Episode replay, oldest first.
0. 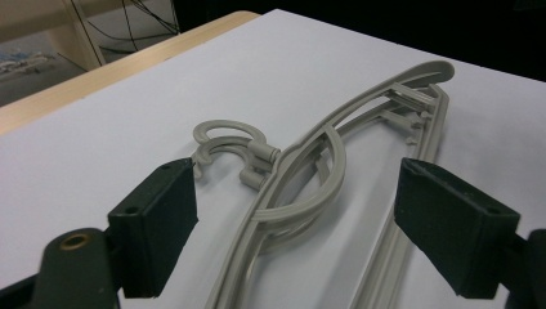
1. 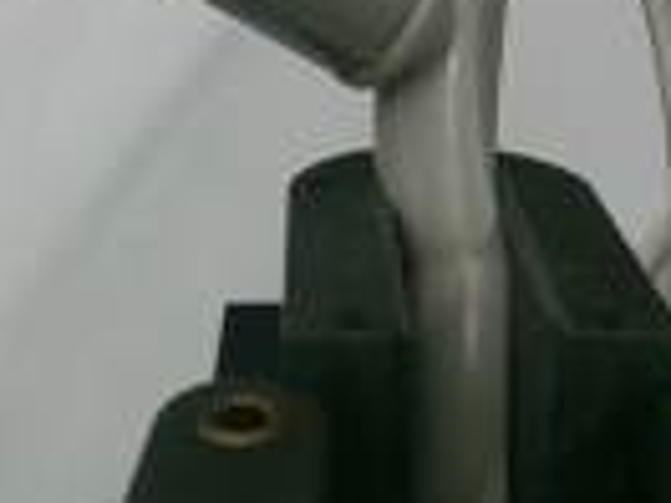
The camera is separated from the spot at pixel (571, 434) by 7 cm.
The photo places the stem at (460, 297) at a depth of 9 cm.
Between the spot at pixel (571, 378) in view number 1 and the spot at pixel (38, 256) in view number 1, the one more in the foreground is the spot at pixel (571, 378) in view number 1.
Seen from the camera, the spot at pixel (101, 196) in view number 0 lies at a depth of 24 cm.
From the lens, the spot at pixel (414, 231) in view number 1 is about 9 cm away.
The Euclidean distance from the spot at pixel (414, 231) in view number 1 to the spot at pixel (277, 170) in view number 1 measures 28 cm.
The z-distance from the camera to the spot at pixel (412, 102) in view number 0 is 31 cm.
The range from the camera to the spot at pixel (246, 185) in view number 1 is 36 cm.
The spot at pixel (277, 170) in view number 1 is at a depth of 36 cm.
